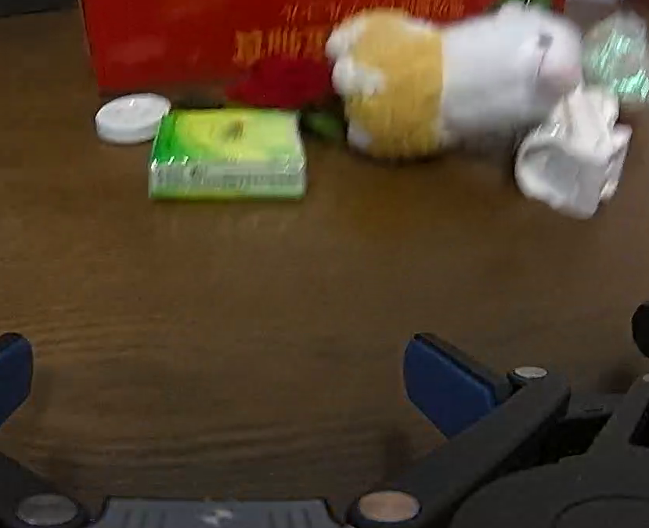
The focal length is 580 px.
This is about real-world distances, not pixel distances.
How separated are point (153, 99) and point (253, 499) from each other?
0.750ft

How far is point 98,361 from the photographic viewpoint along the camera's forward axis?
176 mm

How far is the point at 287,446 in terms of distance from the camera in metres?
0.159

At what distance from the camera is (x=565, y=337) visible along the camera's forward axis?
0.196 metres

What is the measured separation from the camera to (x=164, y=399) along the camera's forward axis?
0.168 m

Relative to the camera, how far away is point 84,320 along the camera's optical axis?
7.44 inches

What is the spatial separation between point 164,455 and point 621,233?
21.2 cm

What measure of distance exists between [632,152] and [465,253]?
159 mm

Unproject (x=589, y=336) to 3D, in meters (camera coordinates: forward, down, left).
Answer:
(0.197, 0.028, -0.097)

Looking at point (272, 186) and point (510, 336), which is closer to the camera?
point (510, 336)

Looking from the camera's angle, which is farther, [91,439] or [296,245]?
[296,245]

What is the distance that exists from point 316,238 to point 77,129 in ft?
0.518

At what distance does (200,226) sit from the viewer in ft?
0.764

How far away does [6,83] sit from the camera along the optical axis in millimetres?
346

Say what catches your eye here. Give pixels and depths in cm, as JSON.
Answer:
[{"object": "red flower", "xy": [279, 83], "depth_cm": 30.9}, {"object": "green tissue pack", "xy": [228, 153], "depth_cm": 24.2}, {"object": "white toy", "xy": [497, 72], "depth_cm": 23.4}, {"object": "open red cardboard box", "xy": [224, 20], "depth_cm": 31.1}, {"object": "white-and-yellow plush toy", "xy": [443, 79], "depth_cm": 23.9}, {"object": "white round lid", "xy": [131, 118], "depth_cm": 28.3}]

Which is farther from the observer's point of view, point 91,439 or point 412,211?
point 412,211

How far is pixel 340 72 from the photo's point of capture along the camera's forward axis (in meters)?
0.254

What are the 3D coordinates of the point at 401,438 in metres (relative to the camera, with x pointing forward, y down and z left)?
(0.164, 0.051, -0.023)
